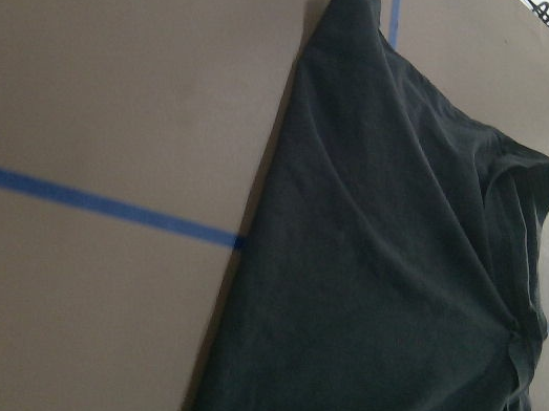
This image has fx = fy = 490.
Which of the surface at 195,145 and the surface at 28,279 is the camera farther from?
The surface at 195,145.
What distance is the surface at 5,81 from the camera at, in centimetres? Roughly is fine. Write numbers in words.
Twenty-five centimetres.
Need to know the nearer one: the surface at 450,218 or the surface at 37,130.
The surface at 37,130.
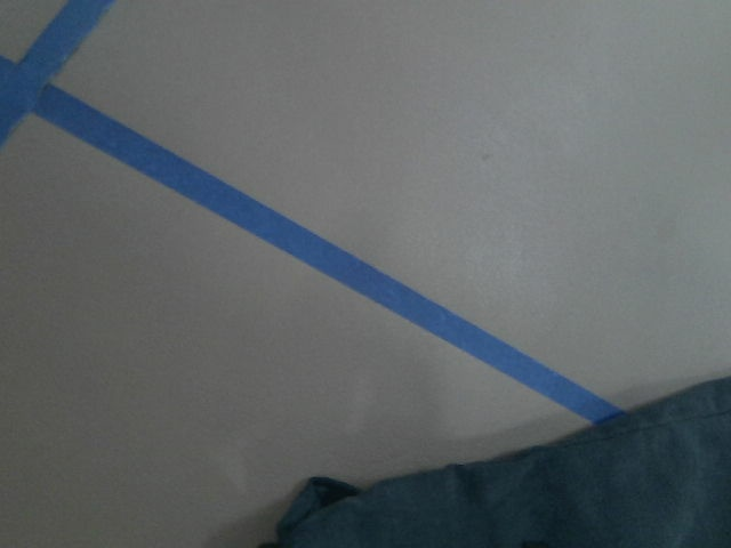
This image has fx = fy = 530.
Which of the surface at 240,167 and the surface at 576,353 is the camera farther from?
The surface at 576,353.
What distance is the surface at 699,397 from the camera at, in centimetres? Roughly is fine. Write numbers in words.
Twenty-one centimetres.
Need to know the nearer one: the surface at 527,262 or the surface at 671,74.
The surface at 527,262.
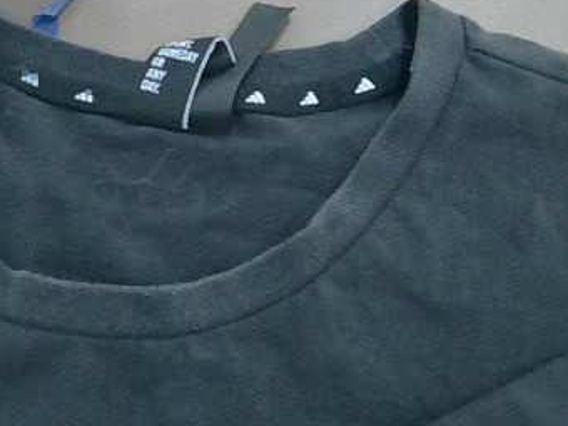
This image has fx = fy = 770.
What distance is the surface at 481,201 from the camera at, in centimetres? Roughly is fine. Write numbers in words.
Twenty-five centimetres.
